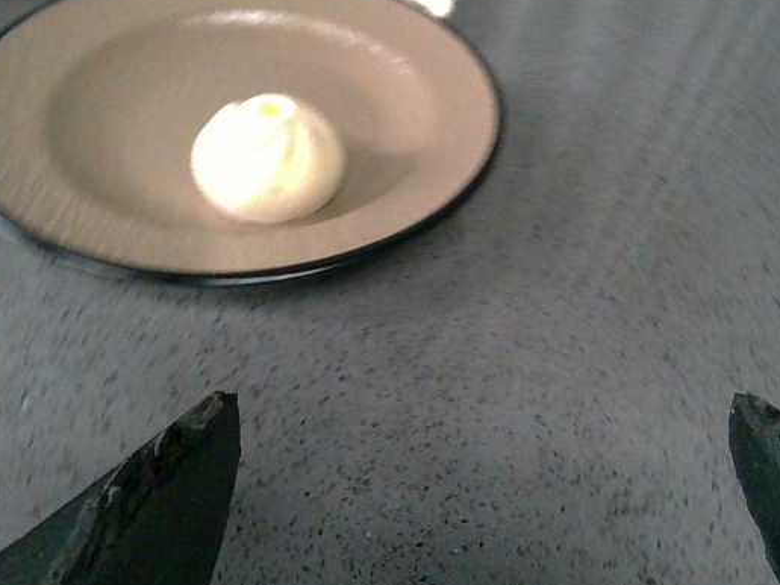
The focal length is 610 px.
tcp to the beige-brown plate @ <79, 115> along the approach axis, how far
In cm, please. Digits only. 17.5
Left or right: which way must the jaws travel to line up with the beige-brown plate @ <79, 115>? left
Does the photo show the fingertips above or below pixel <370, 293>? below
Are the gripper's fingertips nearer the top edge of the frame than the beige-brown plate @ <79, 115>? no
